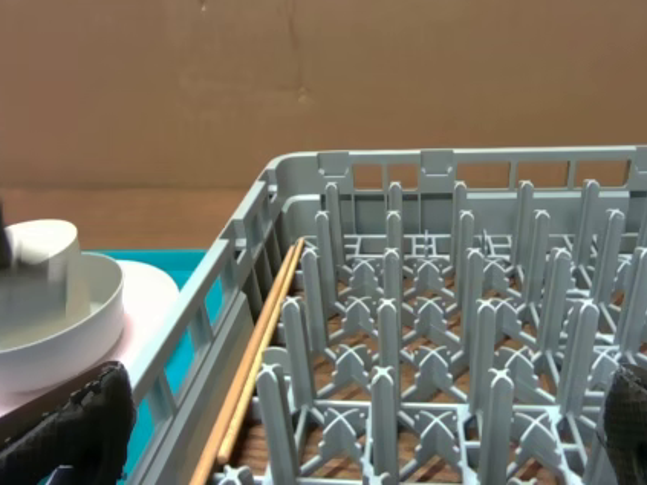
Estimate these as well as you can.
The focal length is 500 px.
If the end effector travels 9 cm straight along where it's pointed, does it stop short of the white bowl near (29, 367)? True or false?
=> True.
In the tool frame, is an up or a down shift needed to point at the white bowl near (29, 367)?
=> Down.
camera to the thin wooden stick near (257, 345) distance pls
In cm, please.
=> 33.5 cm.
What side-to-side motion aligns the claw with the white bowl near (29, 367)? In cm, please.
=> Left 21.6 cm.
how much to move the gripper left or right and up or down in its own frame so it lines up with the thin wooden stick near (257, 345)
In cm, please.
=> Left 7.5 cm and down 15.2 cm.
